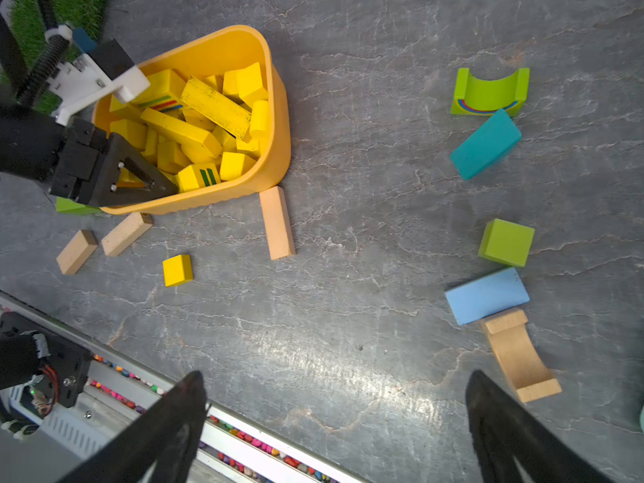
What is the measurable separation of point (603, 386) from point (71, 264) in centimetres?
61.7

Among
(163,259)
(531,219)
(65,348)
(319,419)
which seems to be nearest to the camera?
(531,219)

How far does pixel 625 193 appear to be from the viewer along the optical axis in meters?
0.216

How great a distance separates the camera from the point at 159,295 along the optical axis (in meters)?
0.362

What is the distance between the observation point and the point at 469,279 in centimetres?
24.8

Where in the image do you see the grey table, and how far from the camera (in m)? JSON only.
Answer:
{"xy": [321, 334], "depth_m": 0.288}

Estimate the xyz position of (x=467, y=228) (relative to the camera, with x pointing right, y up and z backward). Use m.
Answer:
(0.139, 0.011, -0.253)

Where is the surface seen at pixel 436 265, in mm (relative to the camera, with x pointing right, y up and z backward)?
(112, -21, -258)

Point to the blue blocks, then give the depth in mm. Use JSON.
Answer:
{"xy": [487, 295], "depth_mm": 230}

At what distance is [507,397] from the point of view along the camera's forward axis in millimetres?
83

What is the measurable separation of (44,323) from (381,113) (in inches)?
21.89

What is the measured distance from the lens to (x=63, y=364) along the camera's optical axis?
39.0cm

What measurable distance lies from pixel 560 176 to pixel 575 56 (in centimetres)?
10.8

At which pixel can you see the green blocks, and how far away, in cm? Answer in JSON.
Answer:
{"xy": [507, 242], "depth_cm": 21.6}

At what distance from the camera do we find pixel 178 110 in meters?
0.323

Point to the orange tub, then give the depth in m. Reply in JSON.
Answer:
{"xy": [275, 138], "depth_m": 0.262}

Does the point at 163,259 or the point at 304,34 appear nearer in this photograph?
the point at 304,34

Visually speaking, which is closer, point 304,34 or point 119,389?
point 304,34

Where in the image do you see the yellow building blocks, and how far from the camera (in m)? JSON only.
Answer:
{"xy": [195, 134], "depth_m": 0.303}

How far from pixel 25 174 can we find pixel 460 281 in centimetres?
38.6

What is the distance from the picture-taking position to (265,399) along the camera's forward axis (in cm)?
29.9

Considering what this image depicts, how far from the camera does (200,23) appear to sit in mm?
387

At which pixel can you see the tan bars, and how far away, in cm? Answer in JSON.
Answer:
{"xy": [277, 221], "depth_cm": 30.0}
